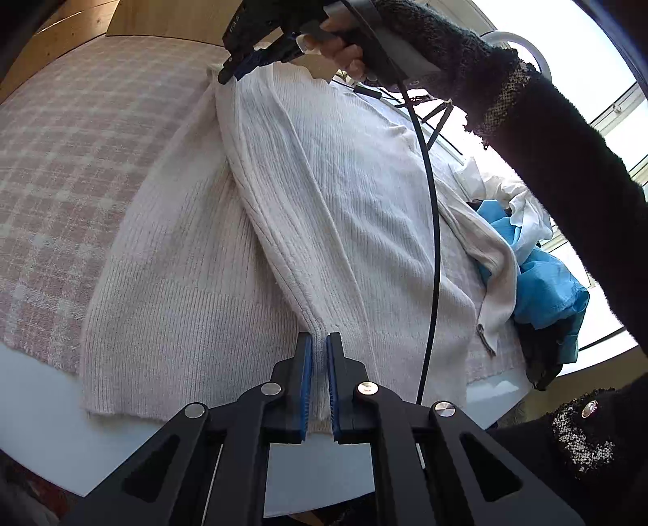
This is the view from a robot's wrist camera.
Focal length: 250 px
### In this picture, how far from the camera is the surface at (381, 328), in cm? Return JSON.
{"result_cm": 19.9}

### The surface at (432, 342) — depth, in cm? Return JSON.
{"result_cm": 21.6}

### Who's closer to the camera, the surface at (455, 187) or the surface at (184, 293)? Return JSON.
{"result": "surface at (184, 293)"}

### Estimate how far from the lens the surface at (458, 276) is. In cm, please. Return JSON.
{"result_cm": 33.2}

### i need the depth for the surface at (109, 300)
In cm, please. Return JSON.
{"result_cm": 10.4}

